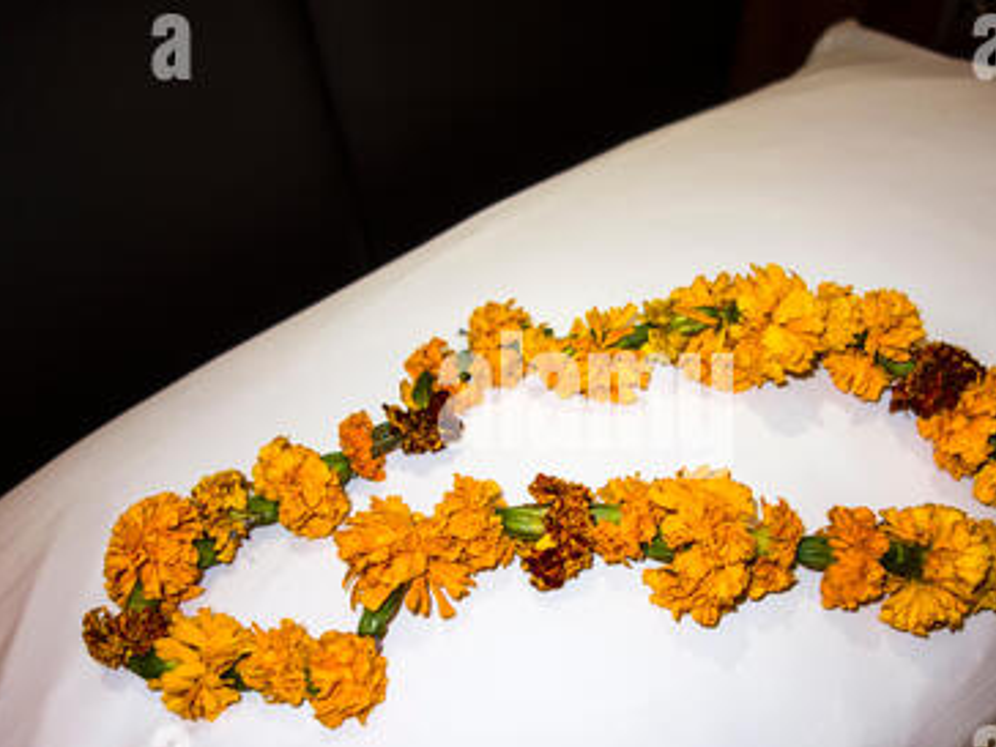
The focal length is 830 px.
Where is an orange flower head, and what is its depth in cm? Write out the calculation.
Position in the image: (201, 663)
Opposite edges: (187, 718), (214, 611)
Apparent span = sqrt((214 - 187)**2 + (718 - 611)**2) = 110 px
Physical span ~ 4.9 cm
Distance from the camera = focal length * physical span / apparent span = 830 * 4.9 / 110 = 37.0 cm
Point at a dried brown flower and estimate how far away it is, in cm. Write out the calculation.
Position in the image: (559, 534)
Opposite edges: (551, 589), (567, 482)
Apparent span = sqrt((567 - 551)**2 + (589 - 482)**2) = 108 px
Physical span ~ 5.1 cm
Distance from the camera = focal length * physical span / apparent span = 830 * 5.1 / 108 = 39.2 cm
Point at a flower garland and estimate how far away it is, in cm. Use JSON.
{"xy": [600, 521], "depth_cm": 39.8}
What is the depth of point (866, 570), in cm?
38.3
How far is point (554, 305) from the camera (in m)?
0.479
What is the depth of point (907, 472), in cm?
43.3
